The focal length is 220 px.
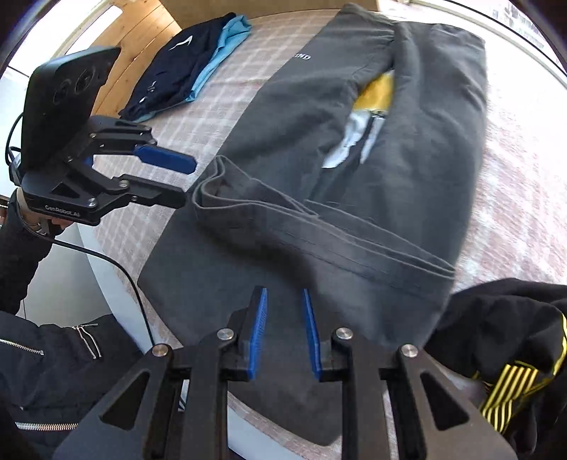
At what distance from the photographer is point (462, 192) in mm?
123

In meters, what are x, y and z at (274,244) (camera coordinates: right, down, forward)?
(-0.007, 0.005, 0.151)

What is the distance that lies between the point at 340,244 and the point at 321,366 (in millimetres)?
89

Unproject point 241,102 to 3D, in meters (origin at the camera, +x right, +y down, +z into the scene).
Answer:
(-0.051, -0.160, 0.222)

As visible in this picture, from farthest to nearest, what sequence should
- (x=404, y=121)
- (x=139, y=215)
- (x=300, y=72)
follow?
(x=139, y=215) > (x=300, y=72) > (x=404, y=121)

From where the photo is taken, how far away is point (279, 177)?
175 millimetres

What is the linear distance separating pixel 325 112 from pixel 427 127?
3.69 inches

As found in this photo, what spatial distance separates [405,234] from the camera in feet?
0.446

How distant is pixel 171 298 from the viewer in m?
0.169

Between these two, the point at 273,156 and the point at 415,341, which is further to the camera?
the point at 273,156

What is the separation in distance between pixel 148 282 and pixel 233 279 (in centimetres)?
9.2

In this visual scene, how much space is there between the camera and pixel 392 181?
0.145 meters

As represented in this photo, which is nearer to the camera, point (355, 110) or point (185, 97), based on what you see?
point (355, 110)

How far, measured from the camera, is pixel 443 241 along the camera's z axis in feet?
0.412

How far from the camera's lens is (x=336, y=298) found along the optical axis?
13.1 centimetres

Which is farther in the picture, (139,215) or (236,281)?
(139,215)

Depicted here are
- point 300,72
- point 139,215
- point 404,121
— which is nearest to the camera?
point 404,121

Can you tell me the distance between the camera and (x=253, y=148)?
18.4cm

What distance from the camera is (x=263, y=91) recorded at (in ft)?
0.658

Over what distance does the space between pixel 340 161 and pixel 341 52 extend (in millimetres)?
161

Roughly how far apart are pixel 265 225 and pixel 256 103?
143 millimetres

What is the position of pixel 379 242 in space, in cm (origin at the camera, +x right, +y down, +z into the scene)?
(6.2, 0.4, 13.4)

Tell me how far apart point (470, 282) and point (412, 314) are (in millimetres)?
56
